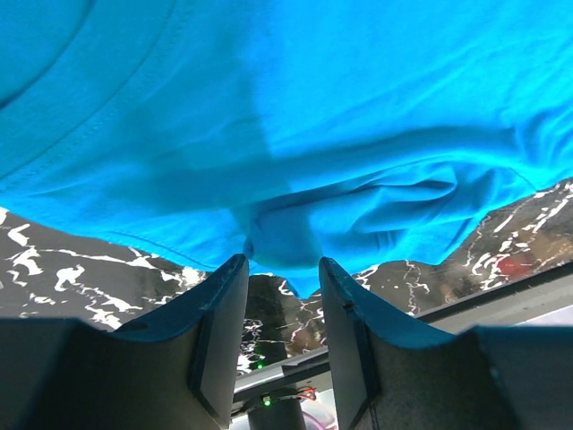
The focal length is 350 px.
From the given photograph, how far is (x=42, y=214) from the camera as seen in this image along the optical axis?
0.14 meters

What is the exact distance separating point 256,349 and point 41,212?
22.4cm

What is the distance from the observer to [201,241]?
0.578 feet

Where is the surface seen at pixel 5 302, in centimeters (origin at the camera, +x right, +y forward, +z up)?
(-14.4, 17.6, -4.3)

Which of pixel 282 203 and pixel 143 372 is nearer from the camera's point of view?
pixel 143 372

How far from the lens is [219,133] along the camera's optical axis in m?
0.13

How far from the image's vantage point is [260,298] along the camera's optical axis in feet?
0.80

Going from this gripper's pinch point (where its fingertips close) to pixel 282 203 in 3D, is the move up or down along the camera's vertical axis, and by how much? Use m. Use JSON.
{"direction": "up", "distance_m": 0.026}

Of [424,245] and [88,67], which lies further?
[424,245]

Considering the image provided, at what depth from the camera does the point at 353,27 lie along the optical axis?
11.5 centimetres

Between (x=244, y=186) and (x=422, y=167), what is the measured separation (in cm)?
8.6

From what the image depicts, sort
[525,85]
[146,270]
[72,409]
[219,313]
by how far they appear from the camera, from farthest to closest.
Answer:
[146,270] → [525,85] → [219,313] → [72,409]

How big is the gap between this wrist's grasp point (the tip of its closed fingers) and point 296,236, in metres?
0.02

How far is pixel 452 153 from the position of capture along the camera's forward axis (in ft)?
0.53

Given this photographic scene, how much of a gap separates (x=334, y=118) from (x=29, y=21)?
0.332 ft

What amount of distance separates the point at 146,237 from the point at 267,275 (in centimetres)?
8.3

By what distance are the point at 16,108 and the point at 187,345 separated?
97 millimetres

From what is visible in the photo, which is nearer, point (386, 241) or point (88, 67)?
point (88, 67)

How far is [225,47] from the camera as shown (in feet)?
0.36

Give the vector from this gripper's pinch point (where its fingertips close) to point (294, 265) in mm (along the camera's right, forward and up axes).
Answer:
(5, 22, -4)

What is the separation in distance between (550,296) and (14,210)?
52.0cm

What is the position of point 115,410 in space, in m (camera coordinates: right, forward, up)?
(-0.021, 0.042, -0.024)

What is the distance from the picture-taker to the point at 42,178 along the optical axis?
121 mm

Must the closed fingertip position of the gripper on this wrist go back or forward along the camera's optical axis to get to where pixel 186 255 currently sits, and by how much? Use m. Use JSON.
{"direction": "forward", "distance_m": 0.031}

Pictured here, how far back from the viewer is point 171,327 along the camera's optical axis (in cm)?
7.2

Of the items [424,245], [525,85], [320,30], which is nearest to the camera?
[320,30]

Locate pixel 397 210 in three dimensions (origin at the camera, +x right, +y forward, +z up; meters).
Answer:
(0.058, 0.185, 0.004)
